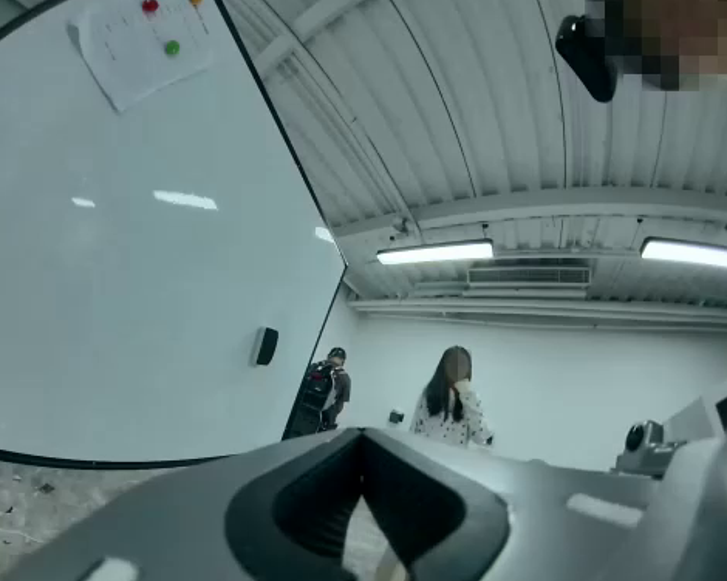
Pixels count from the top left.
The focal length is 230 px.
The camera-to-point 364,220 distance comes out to 7.7 ft.
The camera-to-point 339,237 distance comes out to 8.0 ft.
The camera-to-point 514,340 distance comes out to 7.3 ft.
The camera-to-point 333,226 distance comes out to 8.4 ft.
